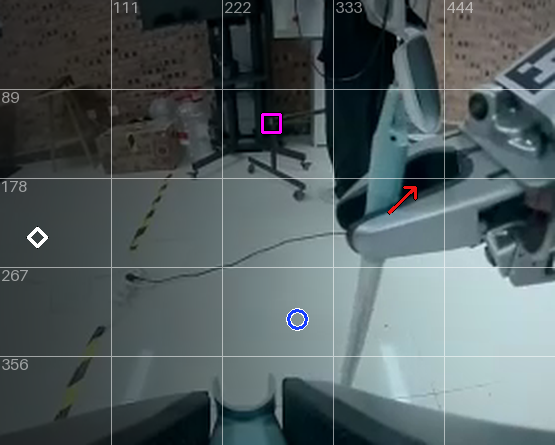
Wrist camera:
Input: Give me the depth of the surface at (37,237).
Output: The depth at the surface at (37,237) is 1468 mm.
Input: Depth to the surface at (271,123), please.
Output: Relative to the camera, the surface at (271,123) sits at a depth of 1734 mm.
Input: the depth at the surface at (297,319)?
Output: The range from the camera to the surface at (297,319) is 1007 mm.
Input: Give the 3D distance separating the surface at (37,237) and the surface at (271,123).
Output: The direct distance between the surface at (37,237) and the surface at (271,123) works out to 1551 mm.
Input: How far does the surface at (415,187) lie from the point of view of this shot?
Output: The camera sees the surface at (415,187) at a depth of 219 mm.
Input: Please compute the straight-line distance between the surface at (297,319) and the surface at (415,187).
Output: The direct distance between the surface at (297,319) and the surface at (415,187) works out to 866 mm.
